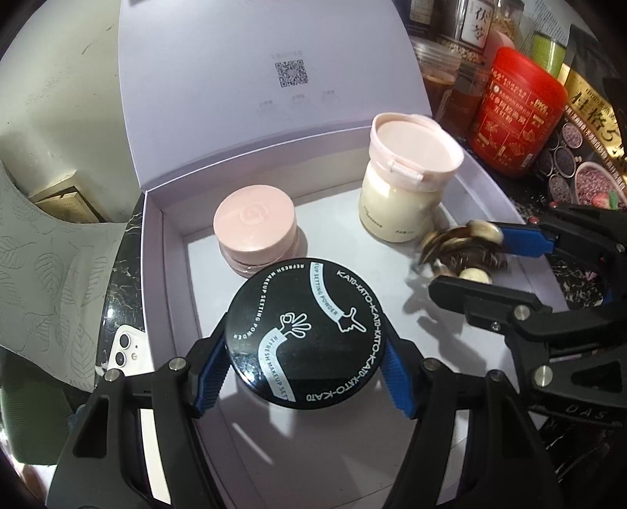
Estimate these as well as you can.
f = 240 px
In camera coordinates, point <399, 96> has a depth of 0.145 metres.
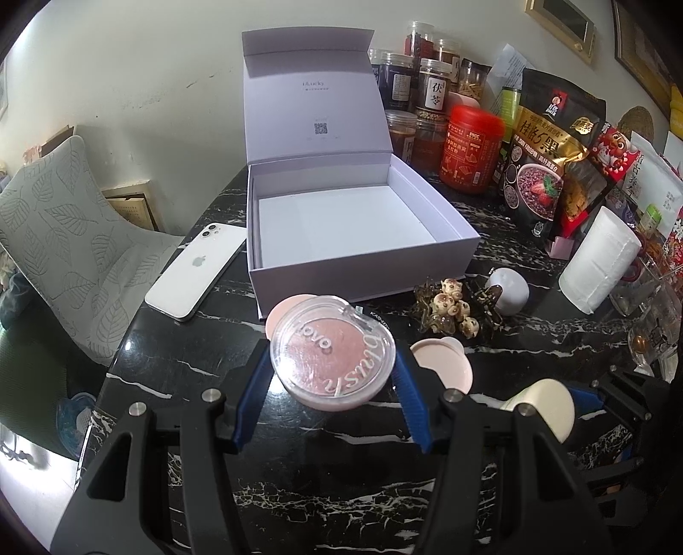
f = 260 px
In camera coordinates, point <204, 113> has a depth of 0.515 metres.
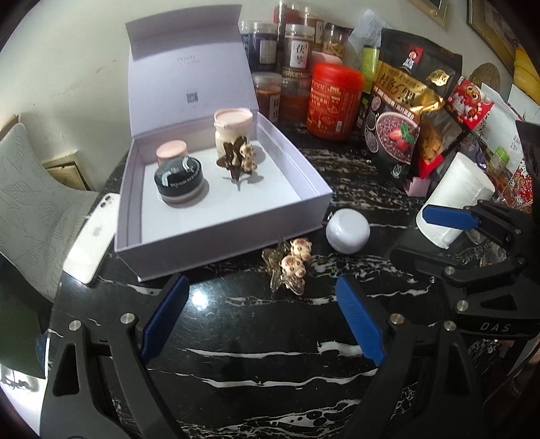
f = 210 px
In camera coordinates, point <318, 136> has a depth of 0.399 metres.
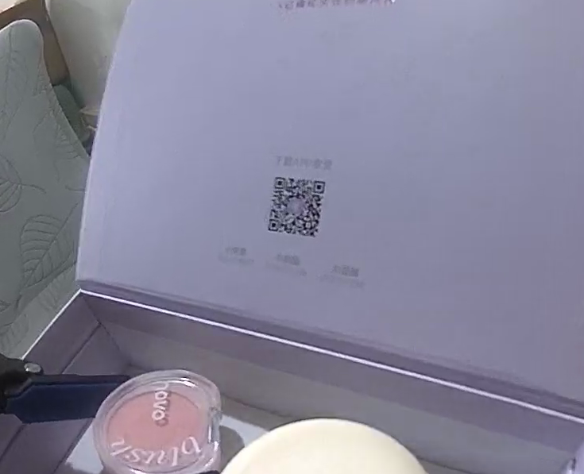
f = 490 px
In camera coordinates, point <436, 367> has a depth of 0.140 metres.
